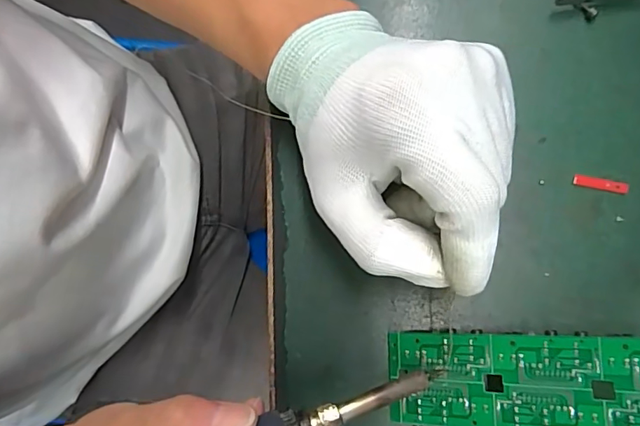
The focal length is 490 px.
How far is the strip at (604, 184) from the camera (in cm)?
25.1
